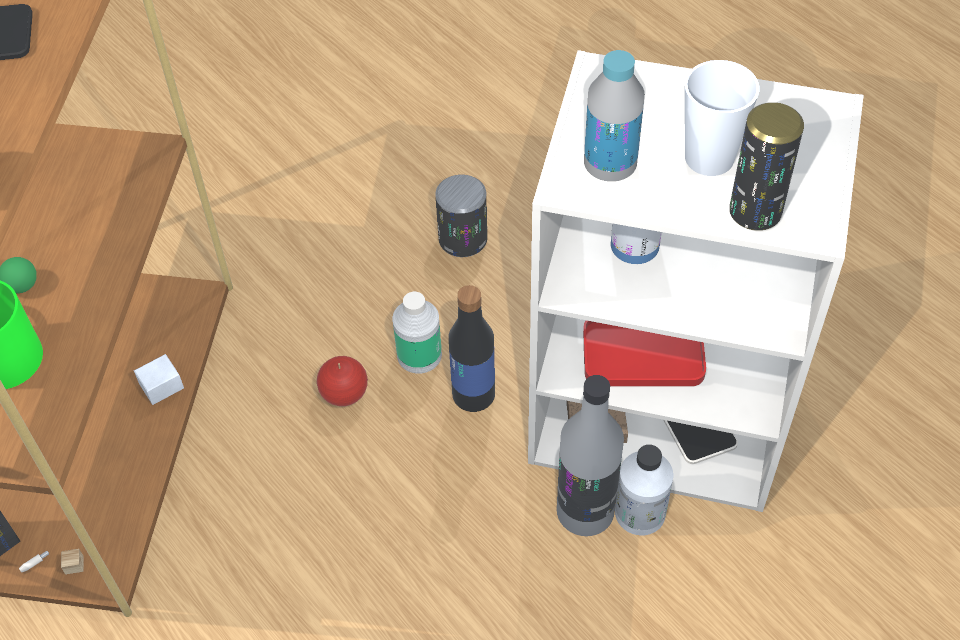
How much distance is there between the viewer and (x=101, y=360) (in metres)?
1.527

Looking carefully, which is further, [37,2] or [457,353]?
[457,353]

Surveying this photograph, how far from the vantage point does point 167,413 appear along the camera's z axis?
6.071ft

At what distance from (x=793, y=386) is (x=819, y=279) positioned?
0.466 ft

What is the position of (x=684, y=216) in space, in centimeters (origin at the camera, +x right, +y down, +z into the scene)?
(20.7, -10.5, 136.1)

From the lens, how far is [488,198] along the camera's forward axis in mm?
2084

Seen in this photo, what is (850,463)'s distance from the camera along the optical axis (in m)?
1.800

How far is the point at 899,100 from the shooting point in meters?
2.187

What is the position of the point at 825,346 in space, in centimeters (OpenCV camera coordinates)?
(49.0, 3.8, 191.0)

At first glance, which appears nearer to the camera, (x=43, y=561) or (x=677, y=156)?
(x=677, y=156)

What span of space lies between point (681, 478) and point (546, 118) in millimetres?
687

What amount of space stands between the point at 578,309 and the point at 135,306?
0.757m

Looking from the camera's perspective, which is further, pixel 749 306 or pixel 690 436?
pixel 690 436

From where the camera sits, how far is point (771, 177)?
4.194 ft

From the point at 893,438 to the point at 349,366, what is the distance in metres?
0.743

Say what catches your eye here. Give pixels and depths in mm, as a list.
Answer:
- ball (18, 274): 1554 mm

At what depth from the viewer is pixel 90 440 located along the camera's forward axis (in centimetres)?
182.8

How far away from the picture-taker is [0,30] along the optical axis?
1.381 meters
